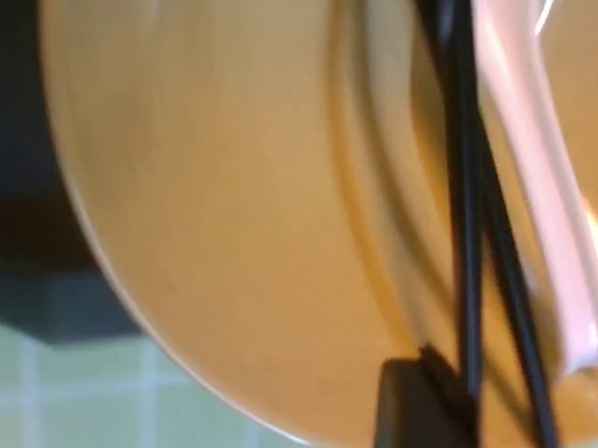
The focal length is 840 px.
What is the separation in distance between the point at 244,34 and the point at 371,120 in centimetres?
4.3

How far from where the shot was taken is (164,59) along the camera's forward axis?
188 millimetres

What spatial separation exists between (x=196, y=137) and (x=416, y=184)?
2.55 inches

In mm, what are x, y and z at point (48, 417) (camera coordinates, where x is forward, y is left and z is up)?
(280, 85, -66)

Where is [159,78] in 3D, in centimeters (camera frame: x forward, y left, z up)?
(18.6, 3.1, 3.3)

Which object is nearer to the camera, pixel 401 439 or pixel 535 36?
pixel 401 439

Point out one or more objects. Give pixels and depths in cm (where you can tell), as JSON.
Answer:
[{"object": "white spoon", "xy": [521, 103], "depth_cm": 20.8}, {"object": "tan bowl", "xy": [219, 205]}]

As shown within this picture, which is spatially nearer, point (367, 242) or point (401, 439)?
point (401, 439)

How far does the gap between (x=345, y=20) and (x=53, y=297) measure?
12.3cm

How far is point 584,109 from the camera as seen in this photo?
0.235 m

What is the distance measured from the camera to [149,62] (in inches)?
7.23

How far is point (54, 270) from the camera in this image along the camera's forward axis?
0.828 ft

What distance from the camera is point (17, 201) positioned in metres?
0.239

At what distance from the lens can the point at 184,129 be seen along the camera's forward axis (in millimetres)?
193

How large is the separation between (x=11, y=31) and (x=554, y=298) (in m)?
0.152

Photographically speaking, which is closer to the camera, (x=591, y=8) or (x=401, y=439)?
(x=401, y=439)

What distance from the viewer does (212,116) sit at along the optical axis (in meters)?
0.201

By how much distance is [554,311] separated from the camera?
0.657ft
